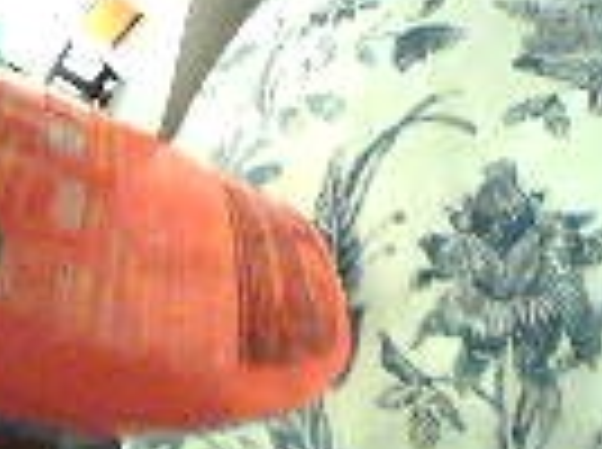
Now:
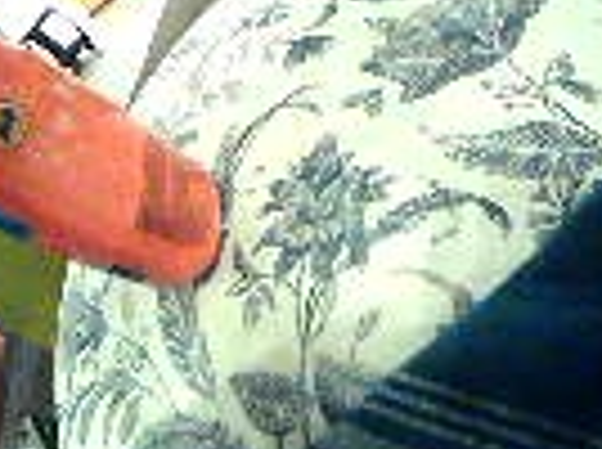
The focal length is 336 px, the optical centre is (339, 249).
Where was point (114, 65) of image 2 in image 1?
[142, 93]
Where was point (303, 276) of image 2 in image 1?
[503, 380]
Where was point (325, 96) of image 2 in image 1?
[475, 107]
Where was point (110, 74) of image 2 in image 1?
[138, 102]
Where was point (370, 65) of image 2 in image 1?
[528, 62]
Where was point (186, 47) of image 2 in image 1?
[237, 55]
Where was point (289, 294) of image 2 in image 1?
[484, 406]
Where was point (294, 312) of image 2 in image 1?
[494, 432]
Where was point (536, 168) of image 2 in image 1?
out of view
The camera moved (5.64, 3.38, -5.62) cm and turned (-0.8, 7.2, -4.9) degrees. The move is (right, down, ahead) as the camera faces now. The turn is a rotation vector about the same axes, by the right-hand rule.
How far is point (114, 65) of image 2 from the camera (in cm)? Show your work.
In image 1: (142, 93)
Lens distortion: too large to triangulate
Depth by eye ≈ 238.4 cm
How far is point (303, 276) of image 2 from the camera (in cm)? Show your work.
In image 1: (503, 380)
Lens distortion: too large to triangulate
Depth by eye ≈ 16.6 cm
